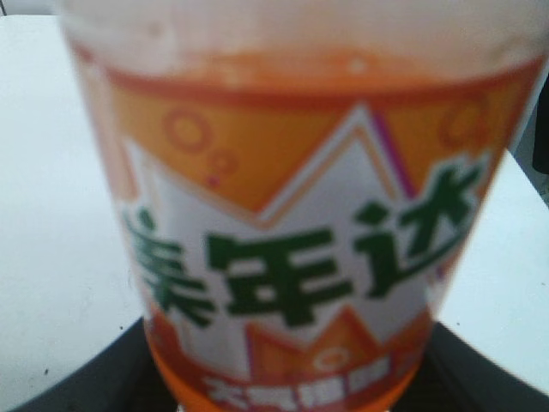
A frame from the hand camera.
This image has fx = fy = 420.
depth of pixel [75, 323]
roughly 18.6cm

What's the distance from my viewpoint to pixel [88, 208]?
roughly 24.2cm

Find the distance between pixel [60, 237] and the camera.
roughly 22.4cm

Guess how far pixel [96, 227] is from the lens.
roughly 23.0cm

Estimate the true distance between pixel [6, 166] and pixel [75, 323].
roughly 13.8cm

Depth check: is pixel [534, 211] in front of pixel [474, 314] from the camera's point of view? True or false?
false

Length of the straight line joining pixel [96, 227] and pixel [474, 314]?
roughly 19.4cm

